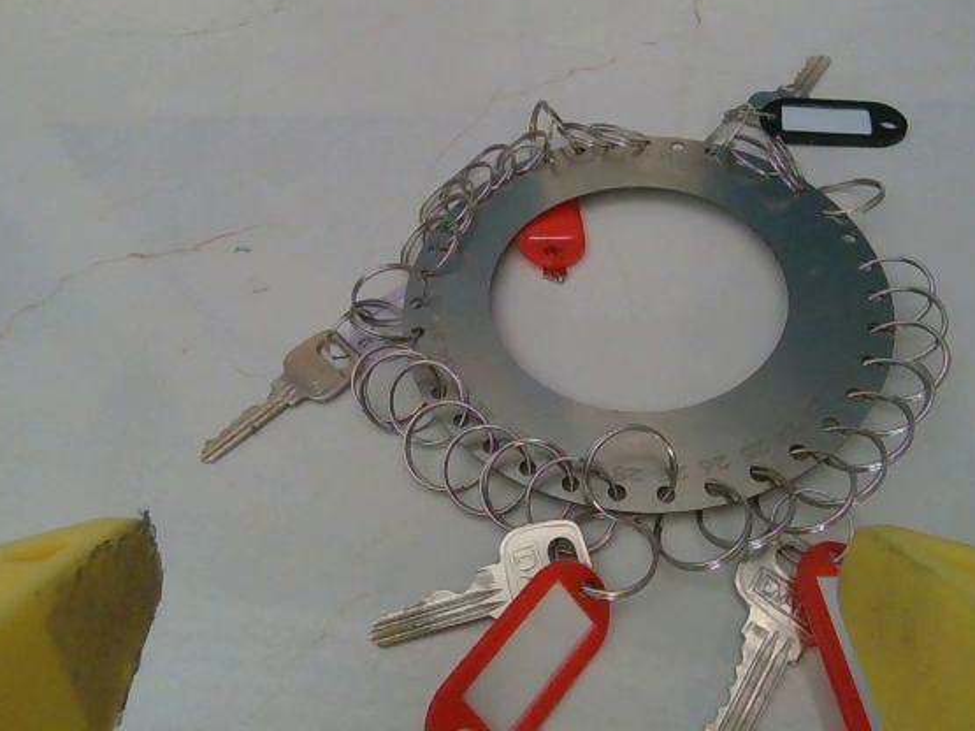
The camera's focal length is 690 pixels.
Question: Suppose the silver key seen at (775, 633) is rotated so it points at the metal key seen at (529, 547). Does it then point left or right in the camera's view?
1. right
2. left
Answer: 2

Question: Shifting the gripper to the camera's left: is that moving closer to the silver key seen at (775, 633)?
1. yes
2. no
Answer: 2

